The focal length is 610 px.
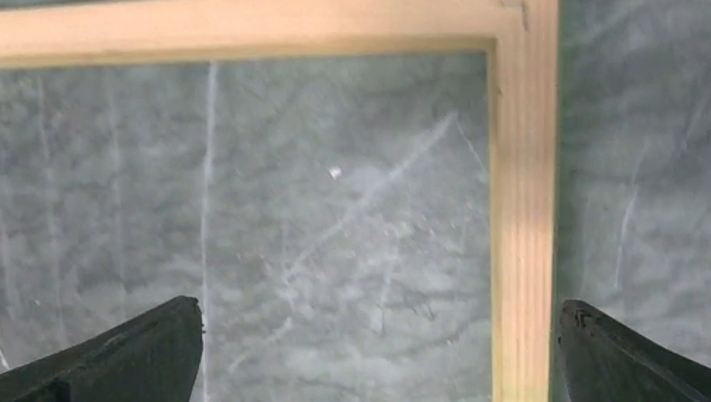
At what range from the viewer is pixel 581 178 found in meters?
0.178

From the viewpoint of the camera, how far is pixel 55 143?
0.250 m

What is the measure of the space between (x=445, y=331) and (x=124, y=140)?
13.9 cm

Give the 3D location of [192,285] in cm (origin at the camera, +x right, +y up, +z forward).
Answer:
(-6.6, -3.4, 25.2)

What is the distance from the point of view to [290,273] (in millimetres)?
231

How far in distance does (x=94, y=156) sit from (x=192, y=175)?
4.4cm

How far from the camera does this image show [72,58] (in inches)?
8.81

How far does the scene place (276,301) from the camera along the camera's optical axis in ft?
0.782

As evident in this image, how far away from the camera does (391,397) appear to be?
0.235 meters

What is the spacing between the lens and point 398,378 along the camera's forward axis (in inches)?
9.06

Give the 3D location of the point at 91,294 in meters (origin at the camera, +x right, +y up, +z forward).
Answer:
(-0.116, -0.042, 0.276)

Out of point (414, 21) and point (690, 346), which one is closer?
point (414, 21)

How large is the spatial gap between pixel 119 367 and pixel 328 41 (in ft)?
0.349

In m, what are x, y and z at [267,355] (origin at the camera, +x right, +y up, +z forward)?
(-0.036, -0.064, 0.251)

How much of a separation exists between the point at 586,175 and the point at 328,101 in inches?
3.31

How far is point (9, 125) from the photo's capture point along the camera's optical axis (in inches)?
10.09

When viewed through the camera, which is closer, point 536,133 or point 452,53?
point 536,133

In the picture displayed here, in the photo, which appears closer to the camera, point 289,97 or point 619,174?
point 619,174

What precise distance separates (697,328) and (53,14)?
0.226m

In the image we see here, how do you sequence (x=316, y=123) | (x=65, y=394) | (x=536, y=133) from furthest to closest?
(x=316, y=123)
(x=536, y=133)
(x=65, y=394)

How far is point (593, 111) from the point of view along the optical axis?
0.170 meters

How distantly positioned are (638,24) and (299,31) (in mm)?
92

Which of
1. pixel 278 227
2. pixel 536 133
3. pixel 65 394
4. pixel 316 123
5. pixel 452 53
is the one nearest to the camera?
pixel 65 394
